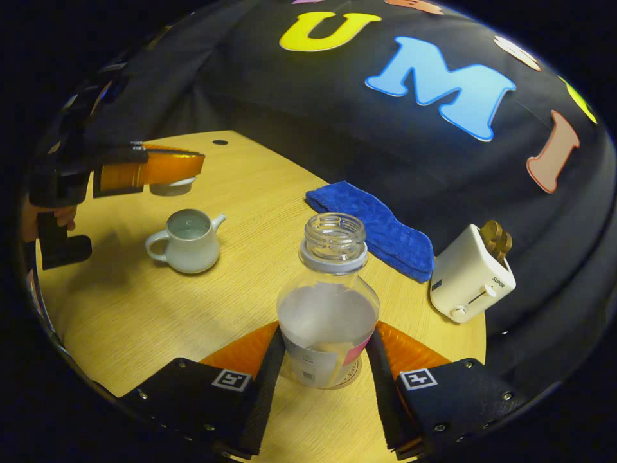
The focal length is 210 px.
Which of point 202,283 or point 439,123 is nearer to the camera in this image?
point 202,283

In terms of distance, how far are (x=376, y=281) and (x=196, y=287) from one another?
11.18 inches

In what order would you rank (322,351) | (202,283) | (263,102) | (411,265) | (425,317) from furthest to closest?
(263,102)
(411,265)
(425,317)
(202,283)
(322,351)

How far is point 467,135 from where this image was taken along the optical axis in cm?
30.3

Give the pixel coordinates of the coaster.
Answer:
(349, 379)

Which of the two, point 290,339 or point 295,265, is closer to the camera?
point 290,339

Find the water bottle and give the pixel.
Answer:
(328, 308)

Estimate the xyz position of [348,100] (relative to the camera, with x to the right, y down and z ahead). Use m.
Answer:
(0.093, -0.380, 0.416)

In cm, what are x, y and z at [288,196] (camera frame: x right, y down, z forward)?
(-4.5, -8.9, 45.4)

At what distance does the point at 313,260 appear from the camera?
92mm

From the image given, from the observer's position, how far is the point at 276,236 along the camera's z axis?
0.34m

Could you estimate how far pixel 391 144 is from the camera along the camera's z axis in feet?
1.37

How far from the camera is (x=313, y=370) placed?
4.66 inches

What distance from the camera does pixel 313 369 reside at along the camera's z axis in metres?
0.12

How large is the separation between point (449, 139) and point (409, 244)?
0.29 m

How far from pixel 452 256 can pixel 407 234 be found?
0.403 feet

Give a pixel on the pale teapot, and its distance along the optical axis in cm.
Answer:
[187,243], 20.9 cm

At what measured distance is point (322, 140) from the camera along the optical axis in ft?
1.67

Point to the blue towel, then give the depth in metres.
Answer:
(378, 228), 0.423 metres

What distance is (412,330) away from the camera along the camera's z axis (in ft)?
0.88

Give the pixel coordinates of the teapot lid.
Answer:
(172, 187)

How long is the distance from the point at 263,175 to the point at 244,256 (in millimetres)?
286
